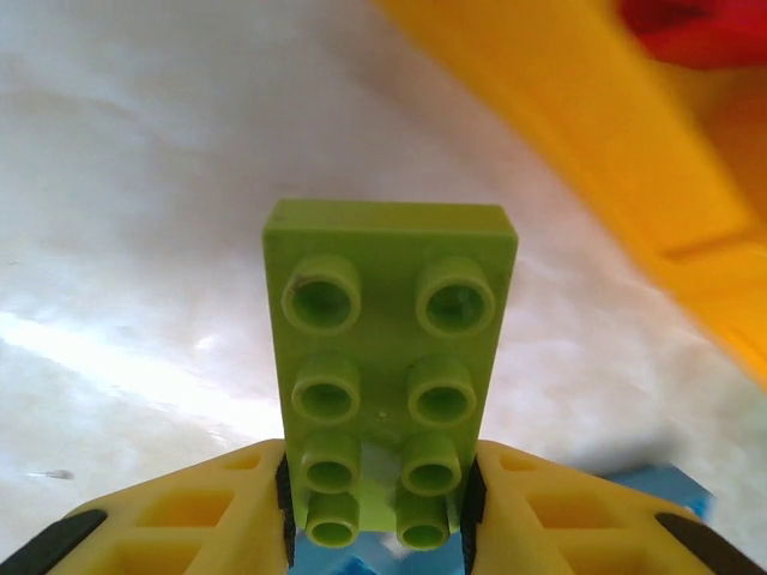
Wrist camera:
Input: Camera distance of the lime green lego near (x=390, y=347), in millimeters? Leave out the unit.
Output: 68
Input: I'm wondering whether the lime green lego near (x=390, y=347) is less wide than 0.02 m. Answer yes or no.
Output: no
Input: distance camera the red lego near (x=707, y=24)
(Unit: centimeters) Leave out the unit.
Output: 10
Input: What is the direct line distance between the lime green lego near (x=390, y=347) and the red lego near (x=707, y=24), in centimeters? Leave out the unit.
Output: 11
